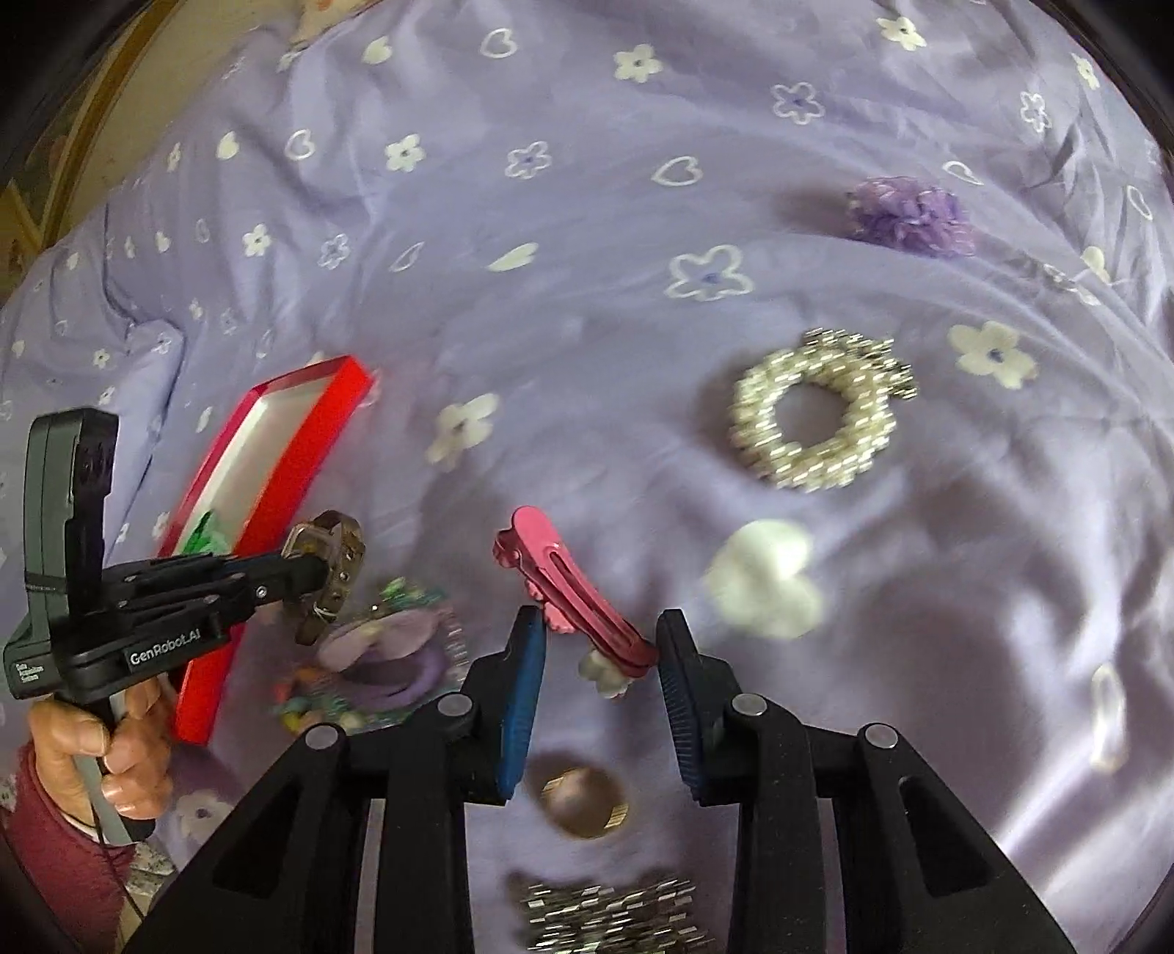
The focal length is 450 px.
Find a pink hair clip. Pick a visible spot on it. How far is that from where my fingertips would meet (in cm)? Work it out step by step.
Where the fingertips would meet: pixel (600, 627), depth ≈ 12.9 cm
Pink hair clip: pixel (571, 588), depth ≈ 12.1 cm
Ahead = object depth - fingertip depth = 12.1 - 12.9 = -0.8 cm
Right of the fingertips ≈ -0.8 cm
Down from the fingertips ≈ -1.4 cm
Total distance = sqrt(ahead^2 + right^2 + down^2) = sqrt((-0.8)^2 + (-0.8)^2 + (-1.4)^2) = 1.8 cm
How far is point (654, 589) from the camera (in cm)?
13.8
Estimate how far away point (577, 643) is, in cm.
13.7
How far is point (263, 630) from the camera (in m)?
0.191
